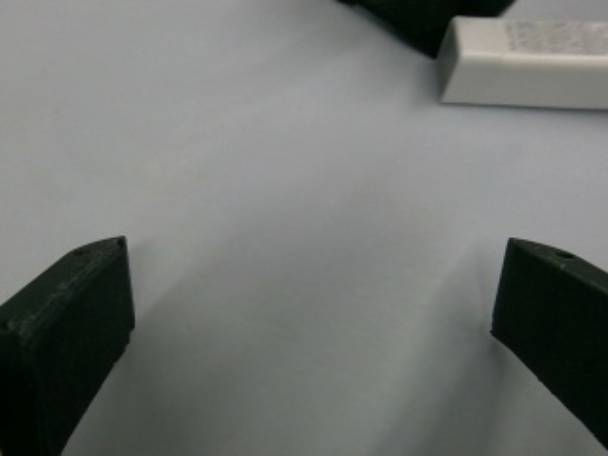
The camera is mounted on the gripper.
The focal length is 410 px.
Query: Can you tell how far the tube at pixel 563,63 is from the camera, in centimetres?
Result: 12.3
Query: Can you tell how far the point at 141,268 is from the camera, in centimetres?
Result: 10.8
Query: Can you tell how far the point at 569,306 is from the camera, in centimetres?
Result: 7.3
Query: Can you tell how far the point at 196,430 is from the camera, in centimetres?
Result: 9.2
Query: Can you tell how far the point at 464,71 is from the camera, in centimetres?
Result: 12.6
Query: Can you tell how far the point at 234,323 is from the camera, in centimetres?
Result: 10.3
